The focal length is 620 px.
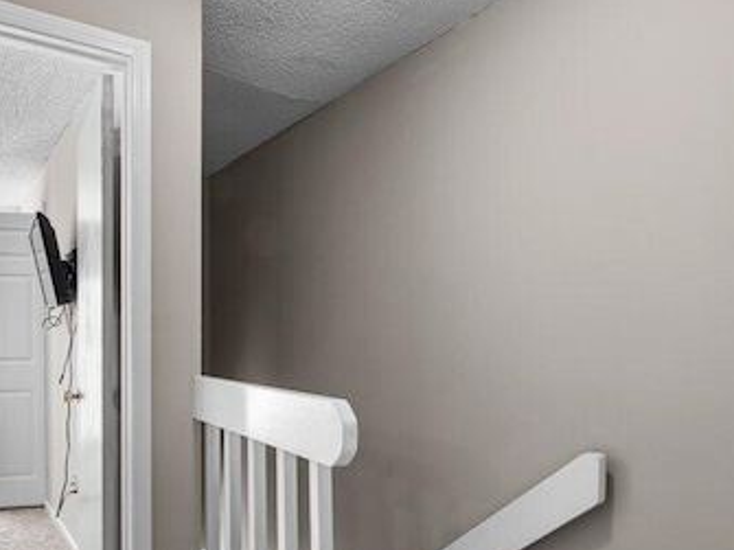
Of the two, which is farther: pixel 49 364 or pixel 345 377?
pixel 49 364

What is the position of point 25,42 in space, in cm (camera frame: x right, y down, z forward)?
(-91, -61, 174)

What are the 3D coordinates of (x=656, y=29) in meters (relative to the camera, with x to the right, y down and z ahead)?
(0.75, -0.62, 1.70)

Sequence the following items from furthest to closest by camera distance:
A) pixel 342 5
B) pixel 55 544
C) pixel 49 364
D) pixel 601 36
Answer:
pixel 49 364 → pixel 55 544 → pixel 342 5 → pixel 601 36

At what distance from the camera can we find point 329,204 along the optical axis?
3022mm

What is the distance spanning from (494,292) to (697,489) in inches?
33.8

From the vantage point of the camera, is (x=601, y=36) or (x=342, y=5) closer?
(x=601, y=36)

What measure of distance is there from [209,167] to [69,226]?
3.49 feet

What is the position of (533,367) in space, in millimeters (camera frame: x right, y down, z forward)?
(520, 295, 1925)

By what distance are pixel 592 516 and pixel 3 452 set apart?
4.08 metres

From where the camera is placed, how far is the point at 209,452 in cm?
184

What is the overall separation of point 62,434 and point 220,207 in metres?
1.75

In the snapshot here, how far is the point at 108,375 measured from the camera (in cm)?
187

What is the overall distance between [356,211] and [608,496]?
163 centimetres

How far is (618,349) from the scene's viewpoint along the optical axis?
1.70 m

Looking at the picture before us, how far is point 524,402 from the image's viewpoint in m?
1.94

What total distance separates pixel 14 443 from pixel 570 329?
13.2 feet

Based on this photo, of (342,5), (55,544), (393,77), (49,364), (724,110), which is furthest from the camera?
(49,364)

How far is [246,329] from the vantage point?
12.4ft

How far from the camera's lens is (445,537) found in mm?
2178

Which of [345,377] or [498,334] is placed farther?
[345,377]

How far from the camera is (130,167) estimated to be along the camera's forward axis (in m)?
1.84

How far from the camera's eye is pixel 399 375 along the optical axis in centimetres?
249
